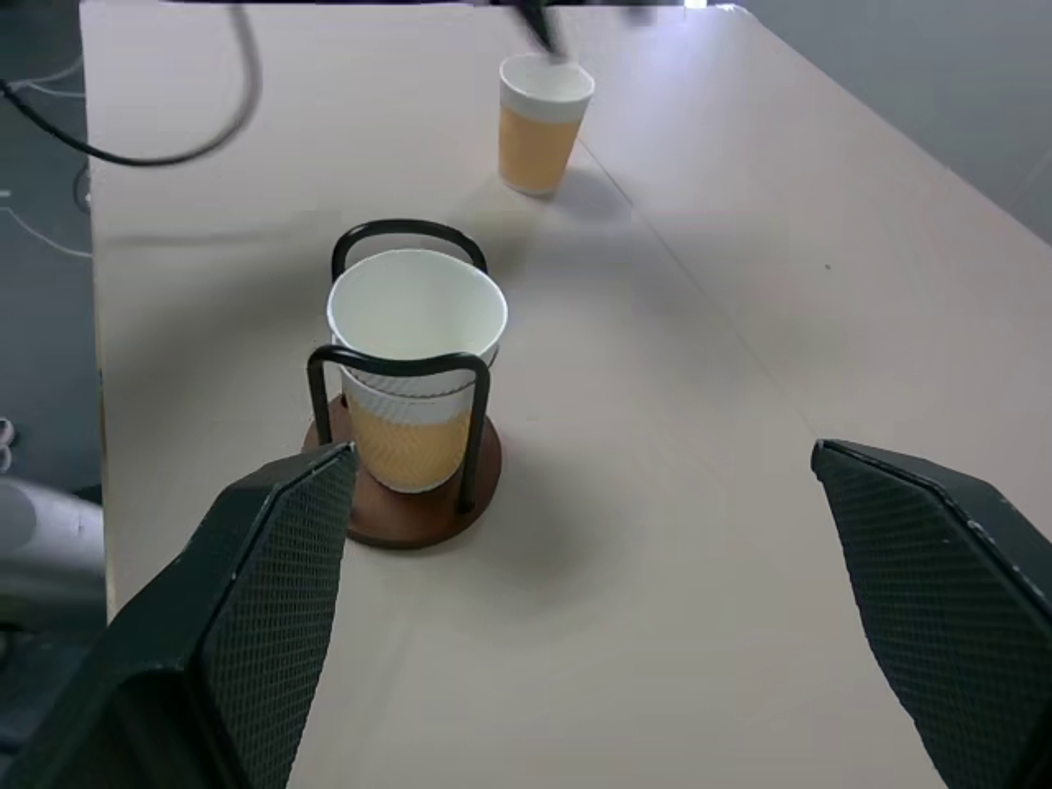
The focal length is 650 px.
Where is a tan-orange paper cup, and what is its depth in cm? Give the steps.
Pixel: (546, 91)
Edges: (501, 124), (579, 125)
Size in the image = √((579 - 501)² + (125 - 124)²) = 78 px
Physical size ≈ 5.9 cm
Depth = focal length · physical size / size in the image = 650 · 5.9 / 78 = 49.2 cm
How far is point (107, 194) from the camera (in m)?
0.441
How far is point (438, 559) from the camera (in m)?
0.311
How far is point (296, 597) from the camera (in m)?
0.077
